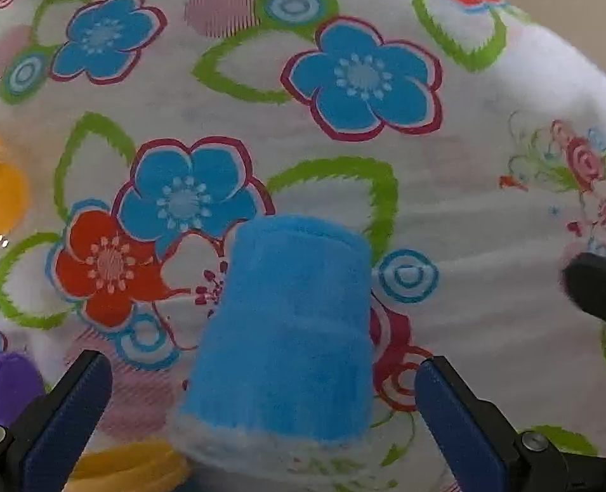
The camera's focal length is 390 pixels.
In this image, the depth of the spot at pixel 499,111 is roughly 7 in.
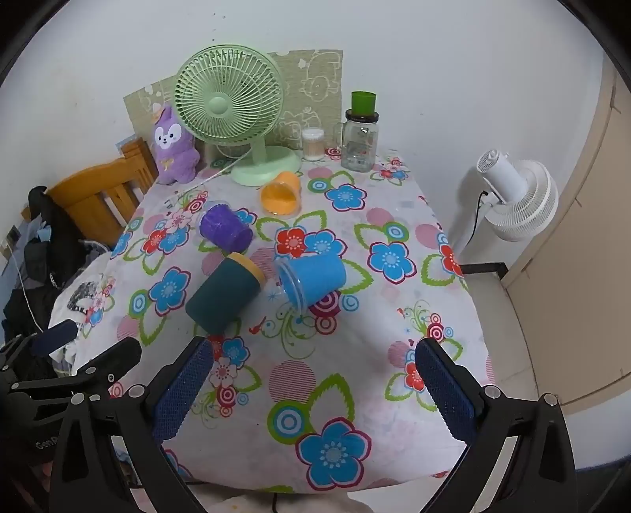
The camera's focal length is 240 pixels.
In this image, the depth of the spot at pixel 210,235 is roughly 15 in.
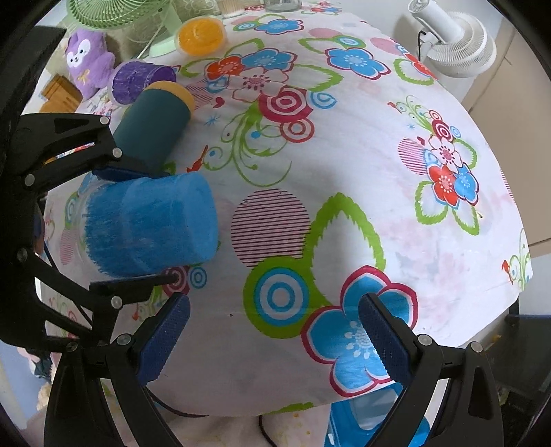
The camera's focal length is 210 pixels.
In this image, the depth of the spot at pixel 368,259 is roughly 5 in.
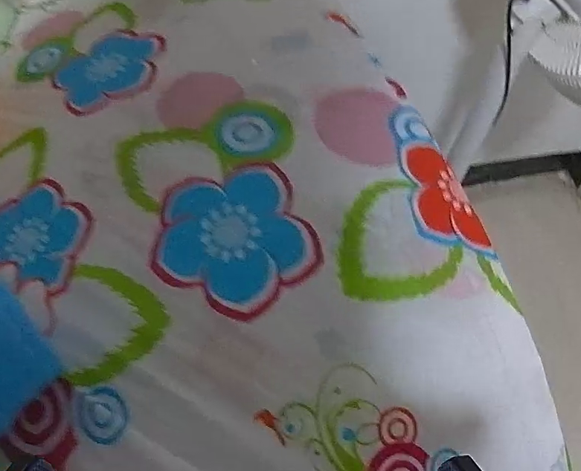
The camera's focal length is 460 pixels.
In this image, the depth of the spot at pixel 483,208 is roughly 43 in.
